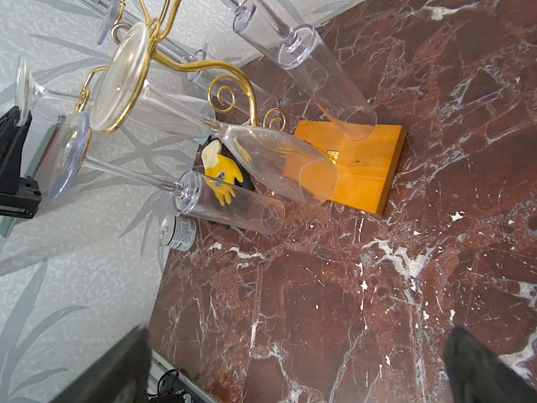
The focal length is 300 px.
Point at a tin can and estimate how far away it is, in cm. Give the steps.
Pixel: (178, 231)
Edge pixels: (160, 230), (196, 235)
Apparent span = sqrt((196 - 160)**2 + (235 - 230)**2) = 36 px
Actual span ~ 8.8 cm
Depth = focal length * actual span / apparent span = 300 * 8.8 / 36 = 73.3 cm
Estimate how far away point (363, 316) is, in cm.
39.0
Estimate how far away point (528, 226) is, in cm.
30.3
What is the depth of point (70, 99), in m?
0.723
